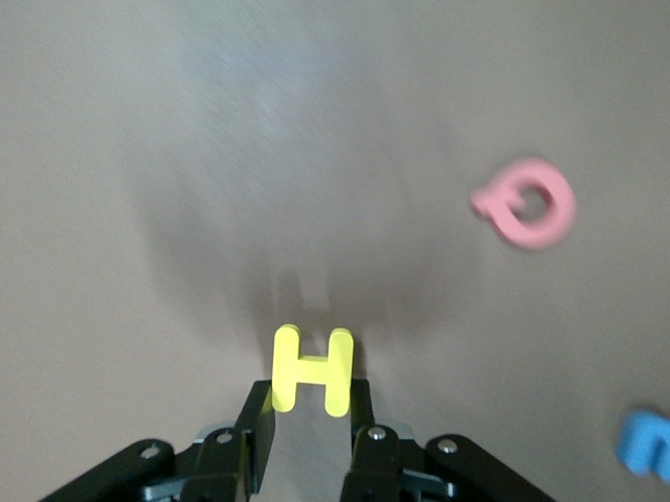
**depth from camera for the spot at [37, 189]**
175 mm

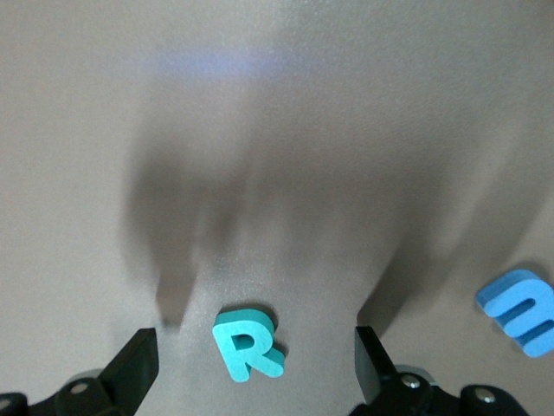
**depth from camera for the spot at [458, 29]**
105 mm

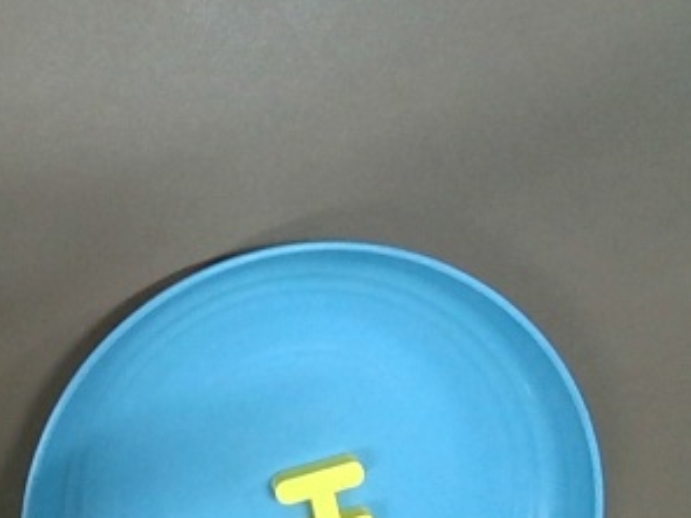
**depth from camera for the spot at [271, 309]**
306 mm

